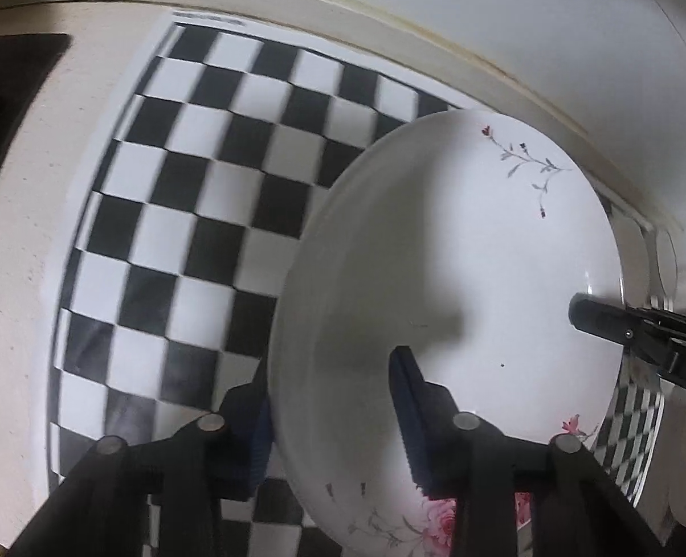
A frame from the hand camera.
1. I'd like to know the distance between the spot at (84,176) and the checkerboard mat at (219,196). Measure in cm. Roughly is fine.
13
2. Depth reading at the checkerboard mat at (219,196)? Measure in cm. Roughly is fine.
27
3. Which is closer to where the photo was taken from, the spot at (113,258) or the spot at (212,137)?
spot at (113,258)
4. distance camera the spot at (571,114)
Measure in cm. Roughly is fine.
36
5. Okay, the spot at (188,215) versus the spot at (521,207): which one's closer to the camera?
spot at (521,207)
